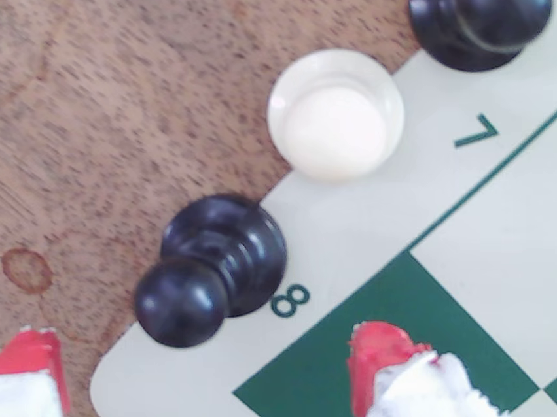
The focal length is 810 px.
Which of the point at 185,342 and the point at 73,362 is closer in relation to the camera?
the point at 185,342

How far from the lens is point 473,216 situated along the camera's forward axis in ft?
0.390

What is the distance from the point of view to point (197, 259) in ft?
0.316

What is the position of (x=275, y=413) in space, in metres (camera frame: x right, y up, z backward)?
(-0.001, -0.034, -0.130)

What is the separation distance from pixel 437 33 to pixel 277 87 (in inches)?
0.91

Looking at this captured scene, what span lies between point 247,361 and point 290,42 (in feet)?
0.166

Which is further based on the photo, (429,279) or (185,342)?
(429,279)

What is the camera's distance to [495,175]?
4.59 inches

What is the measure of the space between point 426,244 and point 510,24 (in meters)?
0.046

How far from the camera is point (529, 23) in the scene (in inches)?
3.23

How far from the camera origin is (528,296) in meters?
0.123

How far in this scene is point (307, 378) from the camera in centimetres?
12.8

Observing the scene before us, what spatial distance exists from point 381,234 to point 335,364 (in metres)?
0.023

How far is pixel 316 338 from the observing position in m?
0.126

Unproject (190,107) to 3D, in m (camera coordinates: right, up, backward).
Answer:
(-0.013, 0.015, -0.115)

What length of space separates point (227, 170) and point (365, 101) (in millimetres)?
24

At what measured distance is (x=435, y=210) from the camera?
0.118 metres

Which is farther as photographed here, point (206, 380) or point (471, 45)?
point (206, 380)

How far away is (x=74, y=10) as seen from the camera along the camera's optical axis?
0.111 metres

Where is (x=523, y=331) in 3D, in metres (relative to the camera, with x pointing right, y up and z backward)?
(0.040, -0.020, -0.125)
